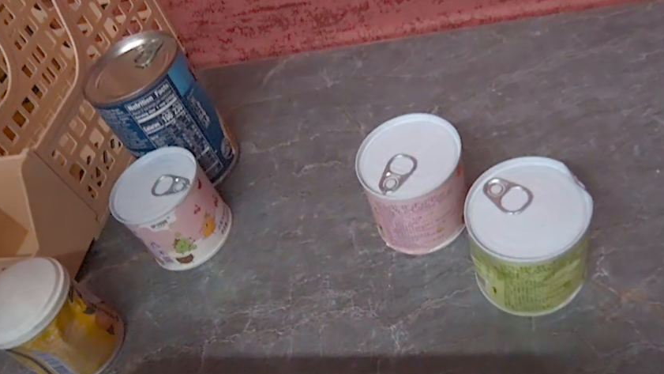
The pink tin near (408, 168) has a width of 7cm.
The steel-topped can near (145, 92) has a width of 8cm.
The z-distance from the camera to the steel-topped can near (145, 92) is 41cm.
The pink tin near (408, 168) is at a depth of 37cm.
